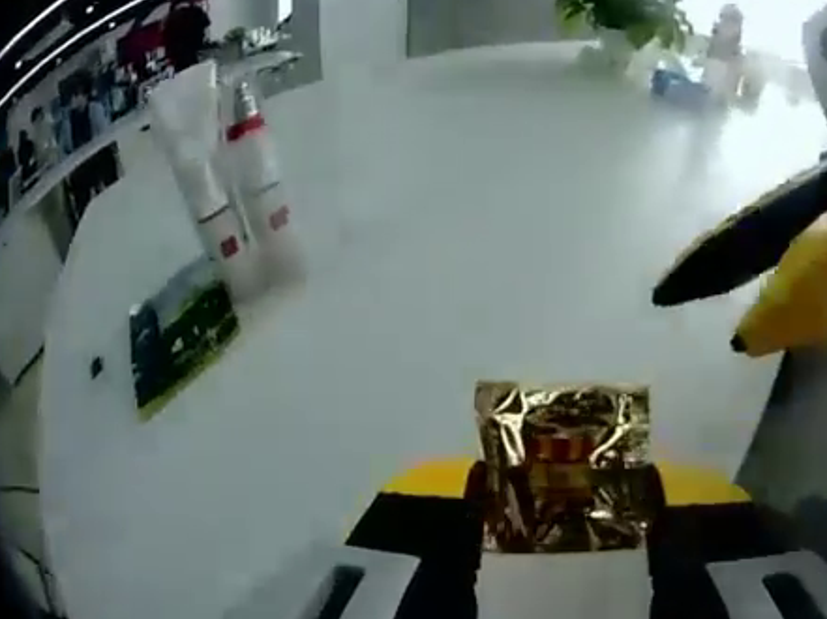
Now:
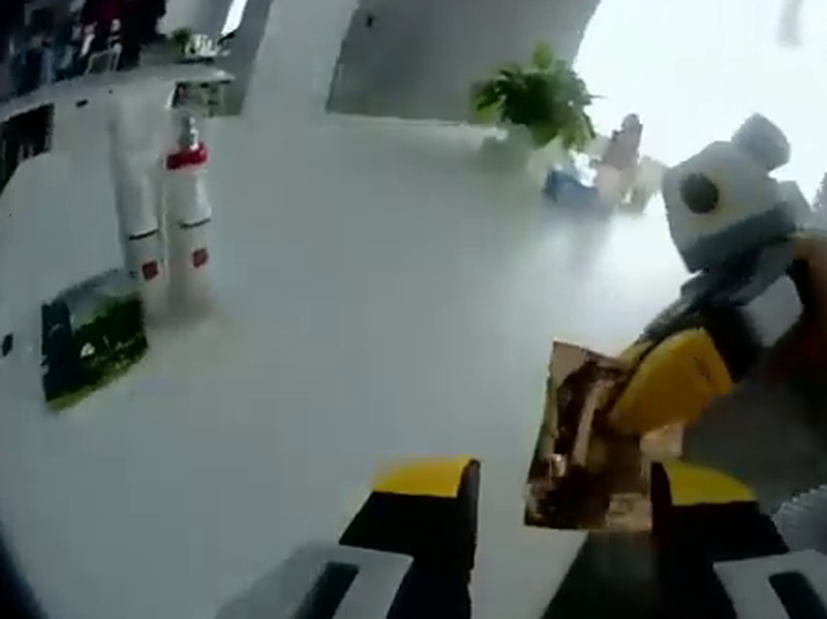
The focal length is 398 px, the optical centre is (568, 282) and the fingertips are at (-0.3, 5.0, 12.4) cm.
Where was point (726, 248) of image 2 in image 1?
out of view
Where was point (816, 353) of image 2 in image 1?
out of view
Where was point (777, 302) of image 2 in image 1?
out of view
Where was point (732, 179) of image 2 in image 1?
out of view
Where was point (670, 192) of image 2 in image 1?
[808, 49]
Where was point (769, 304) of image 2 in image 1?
out of view
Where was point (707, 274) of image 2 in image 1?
out of view
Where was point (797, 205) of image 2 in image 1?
out of view
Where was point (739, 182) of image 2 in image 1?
out of view
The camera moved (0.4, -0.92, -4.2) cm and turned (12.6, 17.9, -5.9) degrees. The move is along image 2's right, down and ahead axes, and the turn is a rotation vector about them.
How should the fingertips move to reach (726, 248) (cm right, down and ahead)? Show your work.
In image 1: out of view, so can't triangulate
Estimated depth ≈ 20.2 cm
Right of the camera ≈ 8.5 cm
Down from the camera ≈ -1.8 cm
From the fingertips = (right, down, depth) - fingertips = (8.5, -1.8, 20.2) - (-0.3, 5.0, 12.4) = (8.8, -6.8, 7.8) cm
Between the fingers? no
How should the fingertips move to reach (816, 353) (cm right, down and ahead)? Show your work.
In image 1: out of view, so can't triangulate
Estimated depth ≈ 19.6 cm
Right of the camera ≈ 14.4 cm
Down from the camera ≈ 4.1 cm
From the fingertips = (right, down, depth) - fingertips = (14.4, 4.1, 19.6) - (-0.3, 5.0, 12.4) = (14.7, -0.9, 7.2) cm
Between the fingers? no
